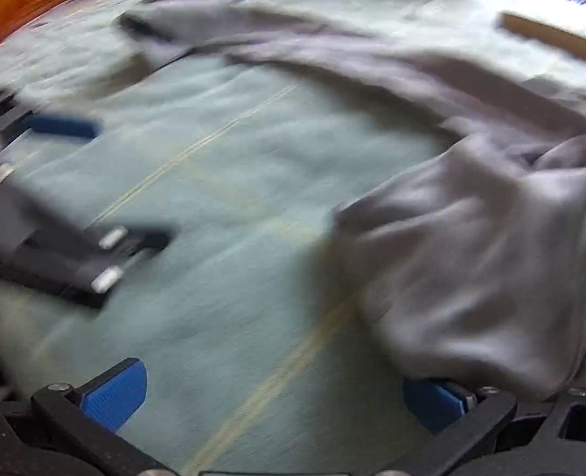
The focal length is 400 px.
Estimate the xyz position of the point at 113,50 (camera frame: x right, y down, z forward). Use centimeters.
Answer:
(-24.2, -26.3, 47.0)

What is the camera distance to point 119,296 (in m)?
0.201

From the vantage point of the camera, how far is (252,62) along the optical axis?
14.06 inches

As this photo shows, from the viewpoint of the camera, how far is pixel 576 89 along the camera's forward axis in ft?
0.929

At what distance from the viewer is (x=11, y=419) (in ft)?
0.217

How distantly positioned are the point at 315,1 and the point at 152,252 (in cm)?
45.6

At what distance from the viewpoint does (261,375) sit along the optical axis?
0.534 ft

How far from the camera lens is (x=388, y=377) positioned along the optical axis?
154 mm

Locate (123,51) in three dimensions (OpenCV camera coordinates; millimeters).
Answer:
(-218, -250, 455)

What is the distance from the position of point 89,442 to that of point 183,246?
6.31 inches

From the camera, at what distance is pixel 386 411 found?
0.146 meters

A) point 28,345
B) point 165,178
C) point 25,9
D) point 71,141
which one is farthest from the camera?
point 25,9

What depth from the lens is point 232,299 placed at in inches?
7.43

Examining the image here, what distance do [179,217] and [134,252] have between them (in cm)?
5.0

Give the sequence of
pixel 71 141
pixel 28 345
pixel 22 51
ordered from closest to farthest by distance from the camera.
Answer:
pixel 28 345
pixel 71 141
pixel 22 51

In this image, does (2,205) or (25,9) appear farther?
(25,9)

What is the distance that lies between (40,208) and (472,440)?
0.174 metres

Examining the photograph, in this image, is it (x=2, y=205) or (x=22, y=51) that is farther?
(x=22, y=51)

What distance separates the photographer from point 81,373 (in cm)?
17.7

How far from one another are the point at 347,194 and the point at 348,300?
0.227 feet

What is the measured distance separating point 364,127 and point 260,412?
7.62 inches

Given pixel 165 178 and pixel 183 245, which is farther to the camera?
pixel 165 178

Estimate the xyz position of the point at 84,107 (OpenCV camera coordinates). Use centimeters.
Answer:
(-21.2, -13.8, 35.8)
